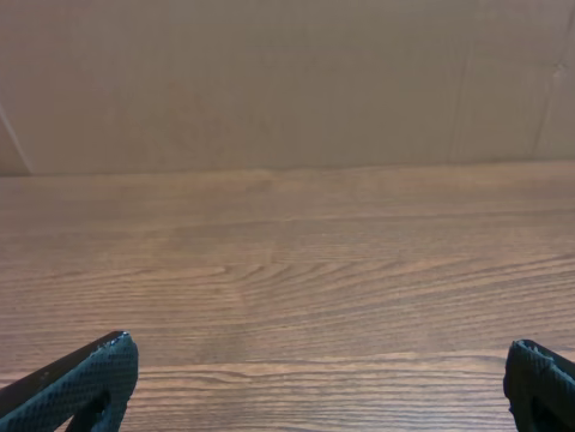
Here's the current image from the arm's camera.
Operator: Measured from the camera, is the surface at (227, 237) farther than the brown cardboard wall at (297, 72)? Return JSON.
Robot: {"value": false}
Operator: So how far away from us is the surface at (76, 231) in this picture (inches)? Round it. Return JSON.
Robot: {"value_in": 19}
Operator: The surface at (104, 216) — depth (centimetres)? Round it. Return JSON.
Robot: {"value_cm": 52}
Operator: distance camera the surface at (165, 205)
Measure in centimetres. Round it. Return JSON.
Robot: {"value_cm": 54}
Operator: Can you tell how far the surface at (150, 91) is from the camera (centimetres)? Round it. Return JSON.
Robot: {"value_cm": 57}
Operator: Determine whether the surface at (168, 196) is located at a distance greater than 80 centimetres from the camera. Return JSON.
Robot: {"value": false}
